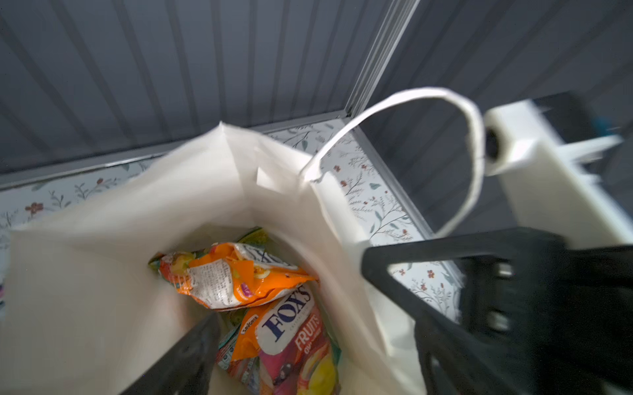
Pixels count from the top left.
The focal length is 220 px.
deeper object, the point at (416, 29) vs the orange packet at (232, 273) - the point at (416, 29)
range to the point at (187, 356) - 7.1 centimeters
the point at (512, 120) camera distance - 12.2 centimeters
